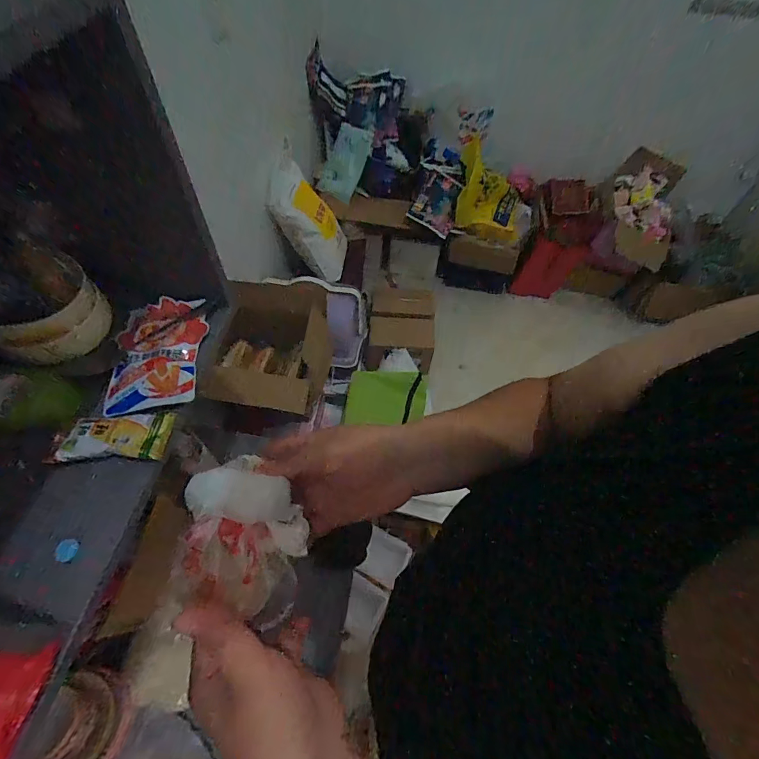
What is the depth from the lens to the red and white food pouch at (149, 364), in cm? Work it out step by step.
Edge pixels: (164, 295), (138, 413)
Real span across the view: about 14.3 cm
Span in pixels = sqrt((164 - 138)^2 + (413 - 295)^2) = 121 px
Focal length: about 400 px
Distance from the camera = focal length * real span / span in pixels = 400 * 14.3 / 121 = 47.3 cm
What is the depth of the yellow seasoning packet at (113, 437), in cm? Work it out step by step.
Edge pixels: (60, 438), (170, 436)
Real span across the view: about 11.4 cm
Span in pixels = sqrt((170 - 60)^2 + (438 - 436)^2) = 110 px
Distance from the camera = focal length * real span / span in pixels = 400 * 11.4 / 110 = 41.5 cm
